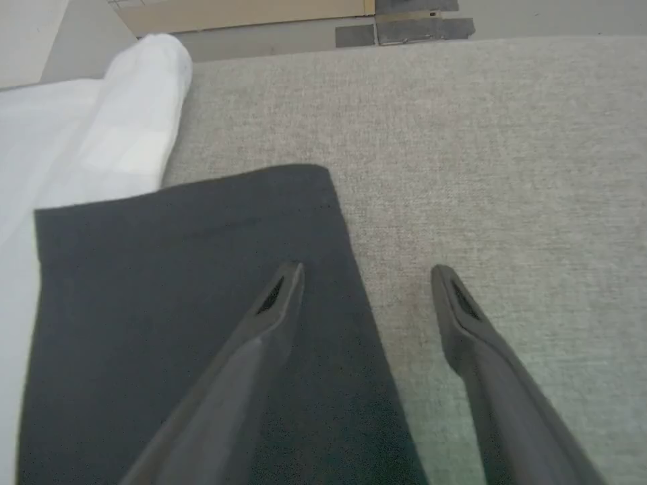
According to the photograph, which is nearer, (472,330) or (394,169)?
(472,330)

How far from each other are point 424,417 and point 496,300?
1.99 inches

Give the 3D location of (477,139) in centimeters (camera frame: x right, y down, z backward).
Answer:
(7.0, -4.6, -14.3)

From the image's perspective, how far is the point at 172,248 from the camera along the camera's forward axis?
0.14 meters

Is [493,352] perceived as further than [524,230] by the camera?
No

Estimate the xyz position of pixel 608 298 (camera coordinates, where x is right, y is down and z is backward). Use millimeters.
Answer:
(108, 22, -115)

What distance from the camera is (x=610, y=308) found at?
0.11m

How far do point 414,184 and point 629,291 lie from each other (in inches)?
3.68

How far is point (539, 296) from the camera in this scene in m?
0.12

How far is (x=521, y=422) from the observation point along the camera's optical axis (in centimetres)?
5.8

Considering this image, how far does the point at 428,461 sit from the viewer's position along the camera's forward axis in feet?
0.36

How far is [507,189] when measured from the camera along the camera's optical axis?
0.14 metres

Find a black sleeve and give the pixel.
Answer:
(192,283)

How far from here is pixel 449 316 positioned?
3.40 inches

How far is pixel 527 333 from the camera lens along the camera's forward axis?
114mm

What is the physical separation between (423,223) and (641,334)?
9.0cm

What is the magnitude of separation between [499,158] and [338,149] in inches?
2.88
